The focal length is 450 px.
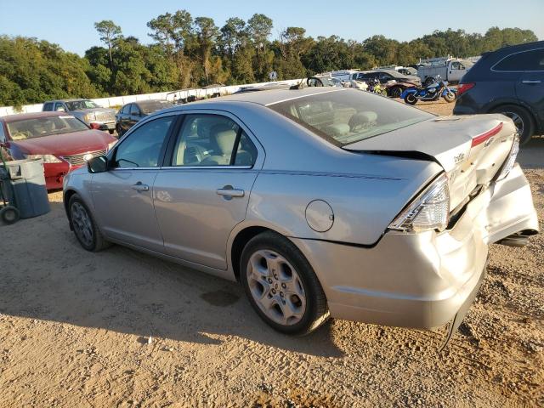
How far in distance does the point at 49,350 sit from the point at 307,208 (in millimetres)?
2133

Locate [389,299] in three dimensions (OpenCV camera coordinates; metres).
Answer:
(0.63, 0.52, 2.40)

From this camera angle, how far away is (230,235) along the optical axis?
3.11 metres

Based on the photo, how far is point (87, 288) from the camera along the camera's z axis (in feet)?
13.5

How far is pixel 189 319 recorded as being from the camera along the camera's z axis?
11.1 ft

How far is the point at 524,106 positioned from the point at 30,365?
8.10 meters

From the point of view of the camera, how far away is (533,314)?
9.75 ft

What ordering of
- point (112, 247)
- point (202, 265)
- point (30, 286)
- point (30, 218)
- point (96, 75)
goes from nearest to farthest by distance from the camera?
point (202, 265) < point (30, 286) < point (112, 247) < point (30, 218) < point (96, 75)

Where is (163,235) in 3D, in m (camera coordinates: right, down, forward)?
(-0.92, 0.26, 3.78)

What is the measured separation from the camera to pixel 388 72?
3164 centimetres

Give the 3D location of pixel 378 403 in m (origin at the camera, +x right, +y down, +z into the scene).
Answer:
(0.56, 1.05, 2.33)

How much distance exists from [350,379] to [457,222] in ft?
3.52

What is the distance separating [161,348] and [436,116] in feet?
8.98

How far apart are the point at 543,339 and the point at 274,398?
167 cm

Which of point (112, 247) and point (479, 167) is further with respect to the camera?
point (112, 247)

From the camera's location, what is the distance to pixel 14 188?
658 cm

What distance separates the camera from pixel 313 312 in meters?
2.73

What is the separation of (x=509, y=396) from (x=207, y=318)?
202 cm

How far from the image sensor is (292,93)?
3.52 metres

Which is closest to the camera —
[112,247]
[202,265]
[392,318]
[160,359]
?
[392,318]

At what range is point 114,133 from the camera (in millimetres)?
18156

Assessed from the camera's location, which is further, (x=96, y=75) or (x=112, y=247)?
(x=96, y=75)

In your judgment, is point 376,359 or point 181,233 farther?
point 181,233
